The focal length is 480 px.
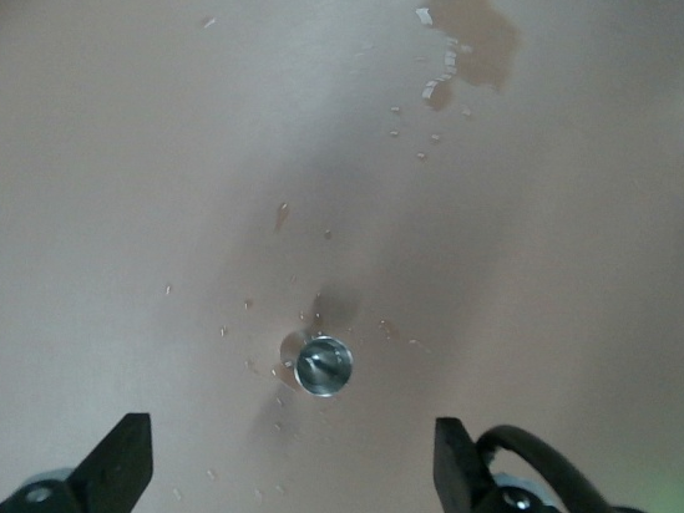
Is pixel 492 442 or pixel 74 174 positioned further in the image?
pixel 74 174

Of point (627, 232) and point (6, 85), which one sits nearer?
point (6, 85)

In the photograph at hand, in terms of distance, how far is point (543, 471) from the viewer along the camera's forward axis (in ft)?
0.40

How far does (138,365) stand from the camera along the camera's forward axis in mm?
460

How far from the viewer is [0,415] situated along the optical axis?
425 millimetres

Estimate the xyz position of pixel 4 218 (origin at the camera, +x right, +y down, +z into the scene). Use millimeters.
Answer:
(-317, -36, 438)

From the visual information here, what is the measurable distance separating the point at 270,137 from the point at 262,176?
0.142 feet

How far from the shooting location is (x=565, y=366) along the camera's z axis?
23.13 inches

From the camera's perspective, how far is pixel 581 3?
639 millimetres

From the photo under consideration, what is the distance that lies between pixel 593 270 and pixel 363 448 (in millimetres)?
359

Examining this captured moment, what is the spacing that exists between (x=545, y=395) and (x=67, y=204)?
1.844ft

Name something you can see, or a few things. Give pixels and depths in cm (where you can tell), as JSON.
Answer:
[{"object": "brown puddle", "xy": [476, 36], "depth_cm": 59.2}, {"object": "small metal cup", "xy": [323, 366]}]

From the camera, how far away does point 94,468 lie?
0.374 ft

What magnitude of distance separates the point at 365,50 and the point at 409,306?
11.61 inches

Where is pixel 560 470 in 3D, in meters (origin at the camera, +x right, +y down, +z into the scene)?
(0.052, 0.051, 0.117)

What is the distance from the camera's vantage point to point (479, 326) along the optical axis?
1.843ft

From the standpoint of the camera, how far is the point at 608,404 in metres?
0.60
